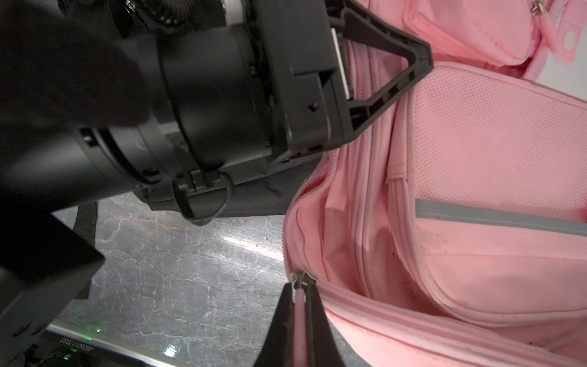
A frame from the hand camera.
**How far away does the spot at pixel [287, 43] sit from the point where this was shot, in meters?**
About 0.080 m.

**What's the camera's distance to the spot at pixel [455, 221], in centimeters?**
About 13.6 cm.

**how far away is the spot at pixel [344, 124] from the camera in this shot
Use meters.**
About 0.093 m.

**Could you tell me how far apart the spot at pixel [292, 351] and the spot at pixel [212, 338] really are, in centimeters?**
About 29.8 cm.

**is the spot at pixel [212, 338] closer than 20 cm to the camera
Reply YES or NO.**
NO.

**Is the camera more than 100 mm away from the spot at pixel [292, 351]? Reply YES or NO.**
NO.

